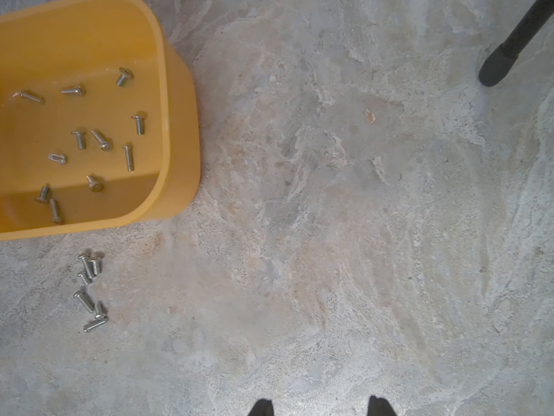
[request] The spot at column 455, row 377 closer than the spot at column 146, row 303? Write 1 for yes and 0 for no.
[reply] 1
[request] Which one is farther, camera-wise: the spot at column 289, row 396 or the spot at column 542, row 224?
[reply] spot at column 289, row 396
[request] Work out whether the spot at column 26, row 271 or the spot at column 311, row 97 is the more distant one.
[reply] spot at column 26, row 271
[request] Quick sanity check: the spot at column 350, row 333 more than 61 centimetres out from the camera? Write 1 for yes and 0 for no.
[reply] 0
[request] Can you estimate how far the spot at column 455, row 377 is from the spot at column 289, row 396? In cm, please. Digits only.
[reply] 14.1
